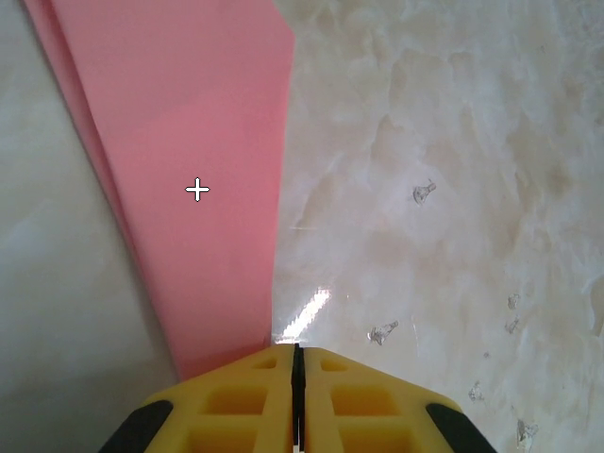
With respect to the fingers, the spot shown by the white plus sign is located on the left.
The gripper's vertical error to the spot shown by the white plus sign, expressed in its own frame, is 4cm up.
